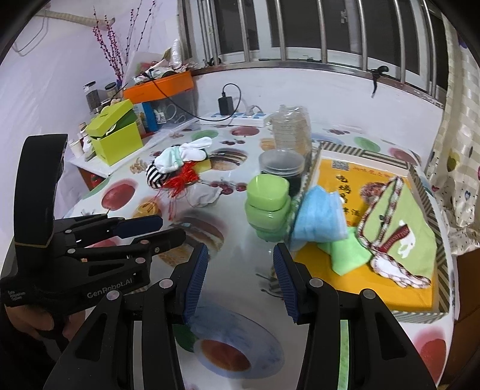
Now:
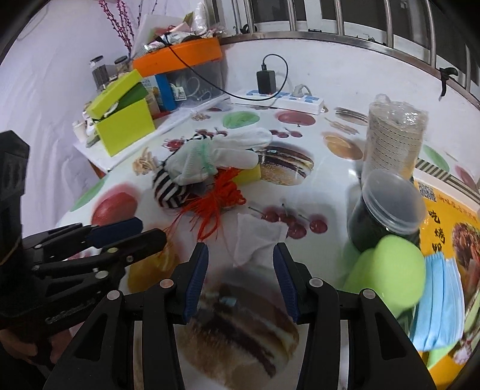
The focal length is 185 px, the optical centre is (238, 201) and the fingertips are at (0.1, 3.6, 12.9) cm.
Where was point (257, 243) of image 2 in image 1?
[201, 194]
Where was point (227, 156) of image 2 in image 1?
[188, 154]
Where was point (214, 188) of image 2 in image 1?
[181, 173]
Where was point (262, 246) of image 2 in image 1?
[203, 195]
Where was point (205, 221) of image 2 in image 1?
[176, 191]
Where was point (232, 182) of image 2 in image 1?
[191, 169]
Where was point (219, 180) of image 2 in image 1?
[184, 168]
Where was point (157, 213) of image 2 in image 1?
[147, 191]
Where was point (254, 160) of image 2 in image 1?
[203, 155]
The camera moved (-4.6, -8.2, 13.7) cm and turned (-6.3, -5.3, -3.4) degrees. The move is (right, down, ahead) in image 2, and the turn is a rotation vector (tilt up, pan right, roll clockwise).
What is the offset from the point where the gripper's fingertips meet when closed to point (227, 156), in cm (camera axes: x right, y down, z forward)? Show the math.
Match in image 1: (188, 154)
Lens distortion: too large to triangulate
Depth by eye ~ 18.9 cm
Right of the camera = (x - centre x) * depth / focal length = (227 - 238) * 18.9 / 185 = -1.1 cm
Down from the camera = (y - centre y) * depth / focal length = (156 - 201) * 18.9 / 185 = -4.6 cm
From the fingertips = (right, down, depth) - fingertips = (-1.1, -4.6, 18.9) - (0.1, 3.6, 12.9) = (-1.2, -8.2, 6.0) cm
If I closed now, would that point be between the fingertips? no
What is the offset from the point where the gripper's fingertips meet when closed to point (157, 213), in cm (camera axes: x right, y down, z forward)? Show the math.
Match in image 1: (147, 191)
Lens distortion: small
With the camera's turn undone = (147, 191) rotated by (6.3, 5.3, 3.4) degrees = (168, 166)
Disparity in y = 166 - 213 = -47 px
Pixels from centre = 166 - 201 = -35 px
Depth = (focal length * move down - pixels from centre * move ahead) / disparity = (185 * (-8.2) - (-35) * 13.7) / (-47) = (-1517 - (-479.5)) / (-47) = -1037.5 / (-47) = 22.1 cm
Right of the camera ~ -10.5 cm
Down from the camera ~ 1.5 cm
From the fingertips = (right, down, depth) - fingertips = (-10.5, 1.5, 22.1) - (0.1, 3.6, 12.9) = (-10.6, -2.1, 9.2) cm
If I closed now, would that point be between the fingertips? no
